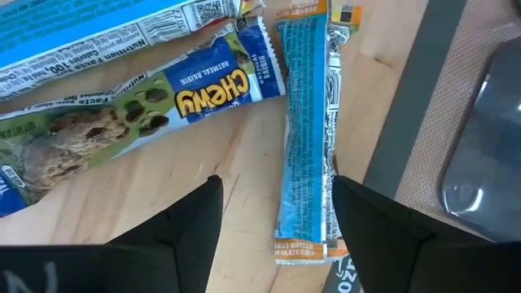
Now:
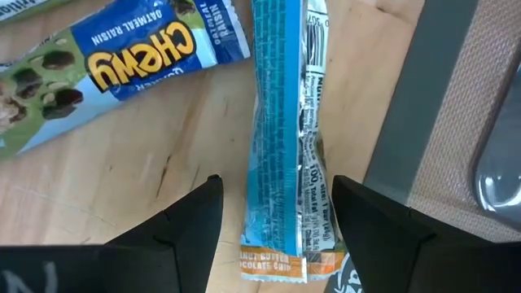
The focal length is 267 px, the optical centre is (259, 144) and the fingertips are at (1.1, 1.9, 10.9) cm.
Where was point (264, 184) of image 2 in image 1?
[297, 190]
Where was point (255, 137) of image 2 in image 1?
[289, 155]
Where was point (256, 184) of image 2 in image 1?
[290, 189]
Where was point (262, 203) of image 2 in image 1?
[295, 204]
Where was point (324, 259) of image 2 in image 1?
[338, 244]
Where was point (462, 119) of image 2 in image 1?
[433, 143]
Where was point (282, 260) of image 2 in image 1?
[308, 247]
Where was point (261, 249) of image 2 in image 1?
[291, 240]
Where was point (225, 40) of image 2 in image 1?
[267, 81]
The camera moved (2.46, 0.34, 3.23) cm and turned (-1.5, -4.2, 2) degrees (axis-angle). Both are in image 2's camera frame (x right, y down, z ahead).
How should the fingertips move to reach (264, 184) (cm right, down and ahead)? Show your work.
Same point in image 1: (297, 190)
Lens distortion: small
Corrected for the turn = (297, 190) rotated by (1.5, 4.2, -2) degrees = (318, 182)
Parallax in x = 318 − 264 = 54 px
Pixels from centre = 318 − 259 = 59 px
Depth = (focal length × move right − pixels from centre × move ahead) / parallax = (267 × 2.46 − 59 × 3.23) / 54 = (656.82 − 190.57) / 54 = 466.25 / 54 = 8.6 cm
Right of the camera = (x − centre x) × depth / focal length = (264 − 259) × 8.6 / 267 = 0.2 cm
Down from the camera = (y − centre y) × depth / focal length = (184 − 144) × 8.6 / 267 = 1.3 cm
Offset = (right, down, depth) − fingertips = (0.2, 1.3, 8.6) − (1.1, 1.9, 10.9) = (-0.9, -0.6, -2.3) cm
Between the fingers? maybe
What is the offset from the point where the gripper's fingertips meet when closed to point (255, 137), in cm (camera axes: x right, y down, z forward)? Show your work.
Same point in image 1: (289, 155)
Lens distortion: small
Corrected for the turn = (289, 155) rotated by (1.5, 4.2, -2) degrees = (309, 147)
Parallax in x = 309 − 255 = 54 px
Pixels from centre = 309 − 259 = 50 px
Depth = (focal length × move right − pixels from centre × move ahead) / parallax = (267 × 2.46 − 50 × 3.23) / 54 = (656.82 − 161.5) / 54 = 495.32 / 54 = 9.2 cm
Right of the camera = (x − centre x) × depth / focal length = (255 − 259) × 9.2 / 267 = -0.1 cm
Down from the camera = (y − centre y) × depth / focal length = (137 − 144) × 9.2 / 267 = -0.2 cm
Offset = (right, down, depth) − fingertips = (-0.1, -0.2, 9.2) − (1.1, 1.9, 10.9) = (-1.2, -2.1, -1.7) cm
Between the fingers? no
